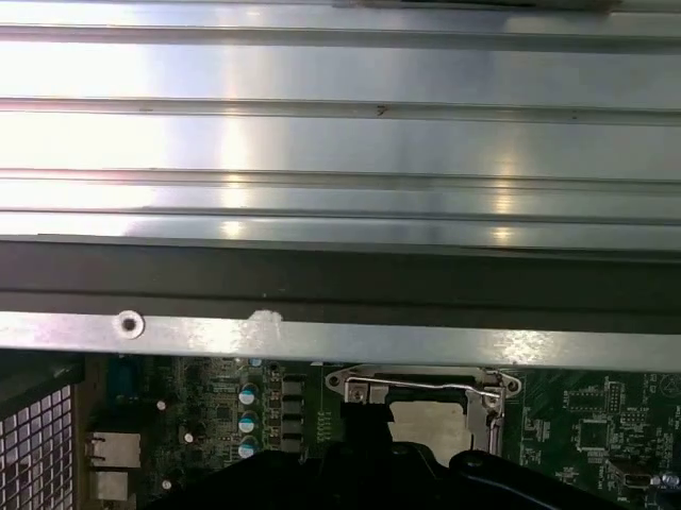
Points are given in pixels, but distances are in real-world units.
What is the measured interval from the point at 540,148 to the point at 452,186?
5.5cm

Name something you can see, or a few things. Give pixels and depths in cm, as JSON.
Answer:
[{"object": "ribbed metal desk", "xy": [341, 139], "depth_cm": 24.4}, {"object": "cpu", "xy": [435, 426], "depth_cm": 21.7}]

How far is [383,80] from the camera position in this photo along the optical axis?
24.0 cm

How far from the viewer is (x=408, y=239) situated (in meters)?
0.25

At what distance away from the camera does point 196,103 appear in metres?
0.24

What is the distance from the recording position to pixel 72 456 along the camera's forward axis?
19.0 centimetres

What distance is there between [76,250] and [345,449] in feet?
0.27

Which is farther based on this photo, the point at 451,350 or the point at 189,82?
the point at 189,82

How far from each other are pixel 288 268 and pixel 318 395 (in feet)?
0.56

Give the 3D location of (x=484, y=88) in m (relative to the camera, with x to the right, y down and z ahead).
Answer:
(0.083, -0.099, 0.240)

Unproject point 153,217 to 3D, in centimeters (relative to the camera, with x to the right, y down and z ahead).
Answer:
(-11.0, -2.5, 24.6)

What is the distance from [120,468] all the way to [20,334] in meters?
0.17

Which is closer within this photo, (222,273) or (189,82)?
(222,273)

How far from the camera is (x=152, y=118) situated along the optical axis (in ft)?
0.79

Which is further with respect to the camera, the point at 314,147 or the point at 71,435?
the point at 314,147

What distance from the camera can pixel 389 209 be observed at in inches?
9.73

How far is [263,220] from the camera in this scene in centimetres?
24.7

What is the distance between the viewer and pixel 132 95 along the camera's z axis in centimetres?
23.9
